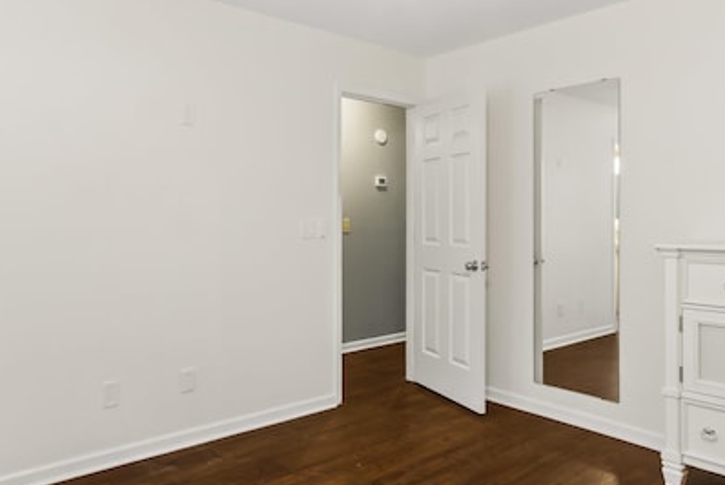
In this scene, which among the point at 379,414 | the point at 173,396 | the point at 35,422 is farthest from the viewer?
the point at 379,414

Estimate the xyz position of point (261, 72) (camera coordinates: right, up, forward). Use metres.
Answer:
(-0.60, 0.99, 3.25)

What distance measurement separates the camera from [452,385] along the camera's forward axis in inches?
150

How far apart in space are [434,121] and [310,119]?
0.92 meters

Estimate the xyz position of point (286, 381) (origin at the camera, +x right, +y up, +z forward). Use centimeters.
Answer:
(-47, -86, 341)

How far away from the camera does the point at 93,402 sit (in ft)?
8.57

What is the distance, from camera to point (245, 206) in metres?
3.19

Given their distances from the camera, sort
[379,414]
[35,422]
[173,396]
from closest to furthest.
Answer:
[35,422] < [173,396] < [379,414]

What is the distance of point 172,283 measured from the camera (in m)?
2.89

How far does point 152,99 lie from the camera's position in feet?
9.13

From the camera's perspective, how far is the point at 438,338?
13.0ft

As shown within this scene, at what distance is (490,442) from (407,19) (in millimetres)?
2466

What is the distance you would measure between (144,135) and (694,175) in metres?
2.79

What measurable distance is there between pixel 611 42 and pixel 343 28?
5.04 feet

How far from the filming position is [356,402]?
3.77 meters

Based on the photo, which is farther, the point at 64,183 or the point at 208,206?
the point at 208,206

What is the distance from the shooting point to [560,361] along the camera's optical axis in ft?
11.7

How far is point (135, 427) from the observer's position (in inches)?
109

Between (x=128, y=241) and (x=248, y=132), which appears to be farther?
(x=248, y=132)

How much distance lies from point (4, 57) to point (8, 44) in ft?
0.19

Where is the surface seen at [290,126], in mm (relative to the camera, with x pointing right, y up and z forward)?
(-448, 704, 3400)

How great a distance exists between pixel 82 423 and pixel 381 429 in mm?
1631

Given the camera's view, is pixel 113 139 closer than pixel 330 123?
Yes
